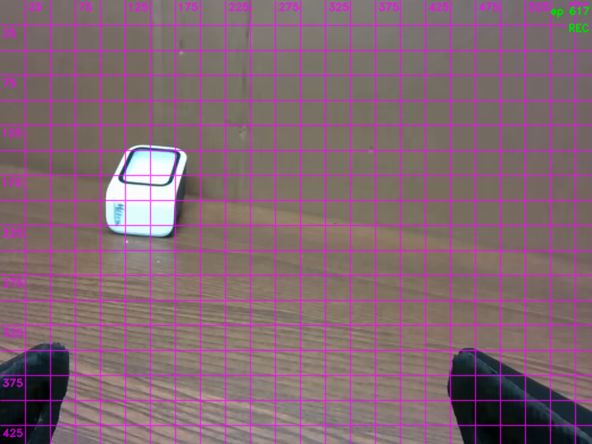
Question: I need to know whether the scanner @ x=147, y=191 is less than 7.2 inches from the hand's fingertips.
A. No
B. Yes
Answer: A

